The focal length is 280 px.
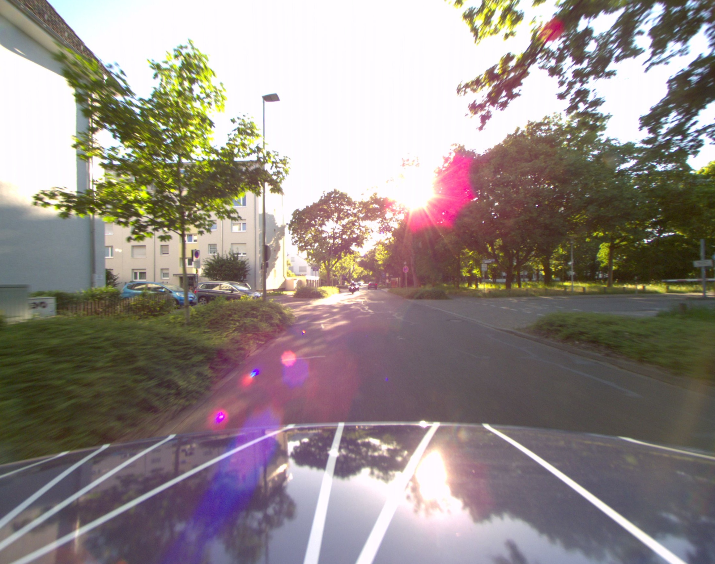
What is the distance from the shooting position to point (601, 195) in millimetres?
19590

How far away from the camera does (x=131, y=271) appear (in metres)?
31.0

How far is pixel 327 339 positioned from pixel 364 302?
1375 centimetres

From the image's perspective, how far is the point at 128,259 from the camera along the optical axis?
101 feet

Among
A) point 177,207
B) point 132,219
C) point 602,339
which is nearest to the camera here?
point 177,207

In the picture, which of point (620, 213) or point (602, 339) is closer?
point (602, 339)

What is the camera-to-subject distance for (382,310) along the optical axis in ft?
52.3

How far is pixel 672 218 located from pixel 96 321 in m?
33.5

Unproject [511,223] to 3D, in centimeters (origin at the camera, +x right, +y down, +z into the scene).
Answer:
(1167, -448, 2237)

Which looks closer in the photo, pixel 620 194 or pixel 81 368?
pixel 81 368

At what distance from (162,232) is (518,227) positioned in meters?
21.5

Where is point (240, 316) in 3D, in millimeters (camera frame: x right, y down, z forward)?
(-3477, 1011, 8050)

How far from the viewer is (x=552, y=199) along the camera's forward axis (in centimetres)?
2275

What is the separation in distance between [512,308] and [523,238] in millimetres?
8763

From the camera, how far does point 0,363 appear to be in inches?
96.9

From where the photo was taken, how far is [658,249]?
94.2ft

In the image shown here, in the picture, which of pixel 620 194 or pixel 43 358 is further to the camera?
pixel 620 194

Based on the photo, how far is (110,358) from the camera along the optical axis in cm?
316

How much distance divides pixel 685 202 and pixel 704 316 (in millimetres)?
16057

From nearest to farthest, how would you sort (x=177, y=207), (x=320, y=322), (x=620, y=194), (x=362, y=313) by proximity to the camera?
(x=177, y=207) → (x=320, y=322) → (x=362, y=313) → (x=620, y=194)

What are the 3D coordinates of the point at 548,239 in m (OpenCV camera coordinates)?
(13.79, -3.13, 21.36)

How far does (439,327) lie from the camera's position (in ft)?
33.5

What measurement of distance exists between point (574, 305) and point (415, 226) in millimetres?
13570
